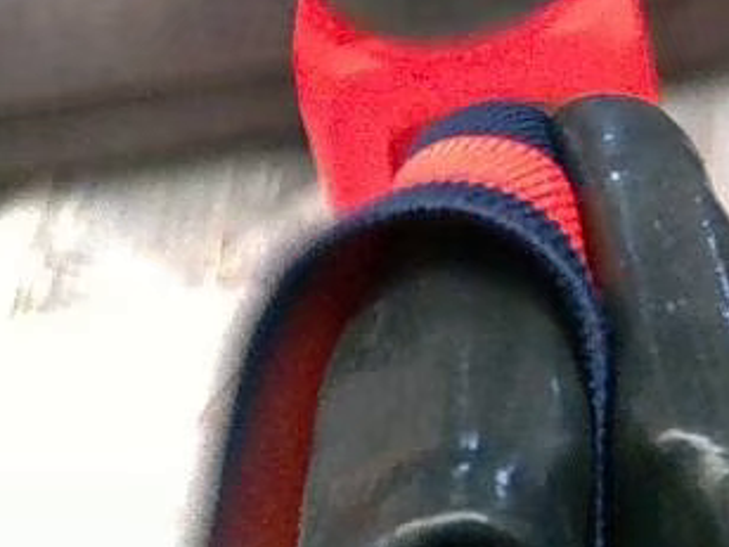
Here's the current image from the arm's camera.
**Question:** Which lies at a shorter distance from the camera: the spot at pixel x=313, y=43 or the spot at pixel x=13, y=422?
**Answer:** The spot at pixel x=313, y=43

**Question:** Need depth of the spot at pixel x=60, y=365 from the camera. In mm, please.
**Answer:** 1214 mm

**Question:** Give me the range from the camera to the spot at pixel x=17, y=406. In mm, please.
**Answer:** 1193 mm

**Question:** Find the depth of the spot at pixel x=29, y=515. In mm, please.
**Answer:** 1092 mm

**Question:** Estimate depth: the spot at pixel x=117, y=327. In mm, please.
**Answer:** 1226 mm

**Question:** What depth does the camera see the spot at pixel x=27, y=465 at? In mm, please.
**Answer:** 1136 mm

